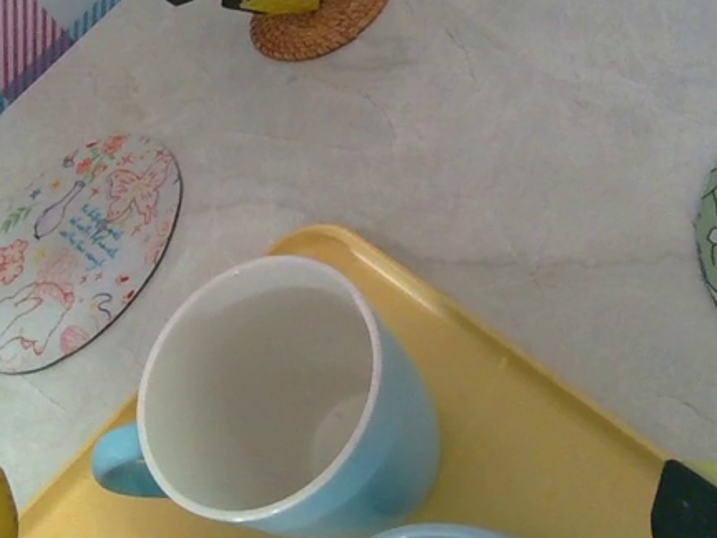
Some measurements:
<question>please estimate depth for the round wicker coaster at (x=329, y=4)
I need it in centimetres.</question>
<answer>Approximately 44.0 centimetres</answer>
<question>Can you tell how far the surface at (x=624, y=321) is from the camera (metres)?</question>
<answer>Approximately 0.271 metres</answer>
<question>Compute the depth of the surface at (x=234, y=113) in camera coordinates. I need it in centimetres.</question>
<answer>Approximately 43.1 centimetres</answer>
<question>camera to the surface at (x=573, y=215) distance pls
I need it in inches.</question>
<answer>Approximately 11.9 inches</answer>
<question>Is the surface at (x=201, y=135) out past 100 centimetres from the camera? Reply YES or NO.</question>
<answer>NO</answer>
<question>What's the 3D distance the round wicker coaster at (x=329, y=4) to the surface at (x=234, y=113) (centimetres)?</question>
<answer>Approximately 10.0 centimetres</answer>
